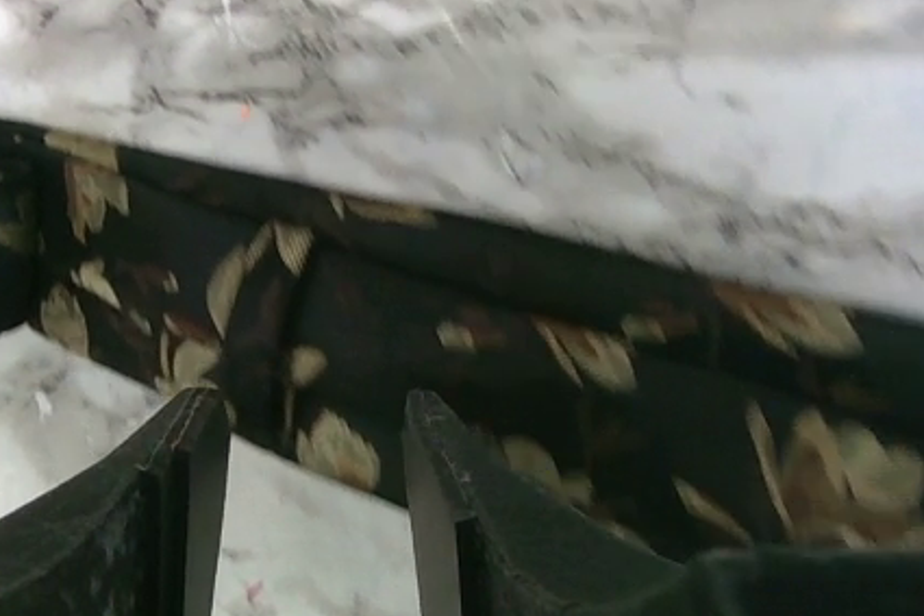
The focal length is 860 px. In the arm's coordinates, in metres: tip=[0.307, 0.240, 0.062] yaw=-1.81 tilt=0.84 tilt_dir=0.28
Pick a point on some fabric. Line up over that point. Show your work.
Fabric: pixel (707, 414)
Where the gripper would land: (402, 368)
Error right in the picture ≈ 0.061 m
Error up in the picture ≈ -0.004 m
Picture right, in the arm's axes = (cos(yaw), sin(yaw)) = (cos(-1.81), sin(-1.81)) = (-0.237, -0.972)
Picture up, in the arm's axes = (-sin(yaw), cos(yaw)) = (0.972, -0.237)
Move = error right × picture right + error up × picture up = 0.061 × (-0.237, -0.972) + (-0.004) × (0.972, -0.237) = (-0.018, -0.058) m
Target = tip + move = (0.307, 0.240) + (-0.018, -0.058) = (0.289, 0.182) m
Length of the move = √((-0.018)² + (-0.058)²) = 0.061 m
Lined up to begin with (within 0.02 m)? 0.061 ≥ 0.02, so no
